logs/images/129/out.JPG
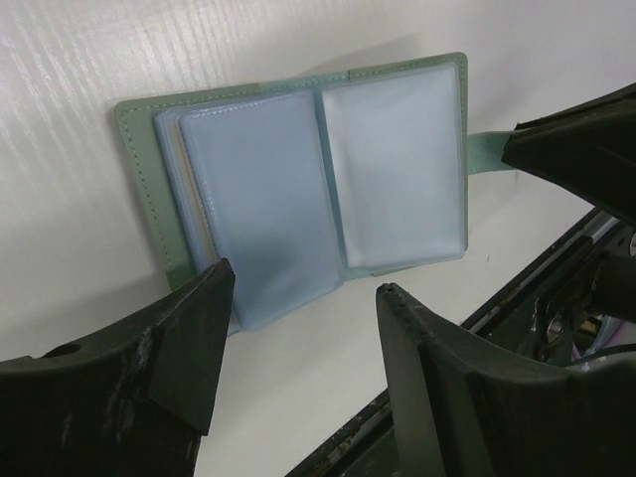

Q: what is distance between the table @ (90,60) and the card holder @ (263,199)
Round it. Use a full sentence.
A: Measured in 3D, the distance from the table @ (90,60) to the card holder @ (263,199) is 8cm.
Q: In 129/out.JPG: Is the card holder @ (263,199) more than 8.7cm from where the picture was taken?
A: yes
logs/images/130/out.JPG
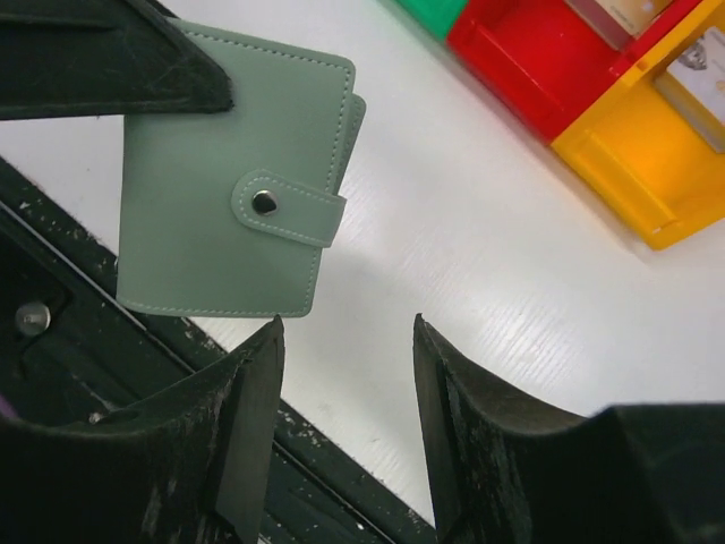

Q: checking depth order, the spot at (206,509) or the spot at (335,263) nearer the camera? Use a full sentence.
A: The nearer to the camera, of the spot at (206,509) and the spot at (335,263), is the spot at (206,509).
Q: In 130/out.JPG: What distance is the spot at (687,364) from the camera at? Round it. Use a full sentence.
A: Relative to the camera, the spot at (687,364) sits at a depth of 36cm.
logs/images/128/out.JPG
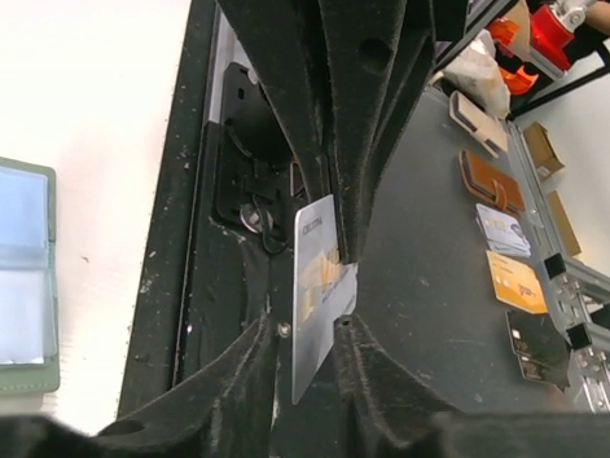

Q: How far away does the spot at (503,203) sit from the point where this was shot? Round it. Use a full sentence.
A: From where the picture was taken, the spot at (503,203) is about 70cm away.
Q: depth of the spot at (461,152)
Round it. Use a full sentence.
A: The scene depth at the spot at (461,152) is 72cm.
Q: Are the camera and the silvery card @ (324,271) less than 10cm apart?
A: no
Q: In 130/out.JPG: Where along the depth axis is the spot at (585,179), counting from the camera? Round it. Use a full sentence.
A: From where the picture was taken, the spot at (585,179) is about 35cm away.
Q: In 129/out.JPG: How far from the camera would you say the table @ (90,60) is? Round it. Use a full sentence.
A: The picture puts the table @ (90,60) at a depth of 13cm.
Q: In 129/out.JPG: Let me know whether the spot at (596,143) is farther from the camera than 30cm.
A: no
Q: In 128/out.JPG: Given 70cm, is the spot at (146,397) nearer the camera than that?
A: yes
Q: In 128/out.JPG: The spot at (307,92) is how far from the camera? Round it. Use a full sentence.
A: Seen from the camera, the spot at (307,92) lies at a depth of 13cm.
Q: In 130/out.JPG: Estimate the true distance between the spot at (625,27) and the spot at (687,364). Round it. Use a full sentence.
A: The distance of the spot at (625,27) from the spot at (687,364) is about 28cm.
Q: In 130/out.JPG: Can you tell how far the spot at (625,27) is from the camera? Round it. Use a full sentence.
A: The scene depth at the spot at (625,27) is 36cm.
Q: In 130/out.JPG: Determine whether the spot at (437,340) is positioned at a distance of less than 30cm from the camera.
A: yes
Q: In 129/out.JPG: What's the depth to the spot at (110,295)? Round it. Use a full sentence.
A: The camera is separated from the spot at (110,295) by 15cm.
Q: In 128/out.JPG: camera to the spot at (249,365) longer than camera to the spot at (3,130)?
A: no
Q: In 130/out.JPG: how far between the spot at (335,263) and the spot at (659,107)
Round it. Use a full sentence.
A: Measured in 3D, the distance from the spot at (335,263) to the spot at (659,107) is 31cm.
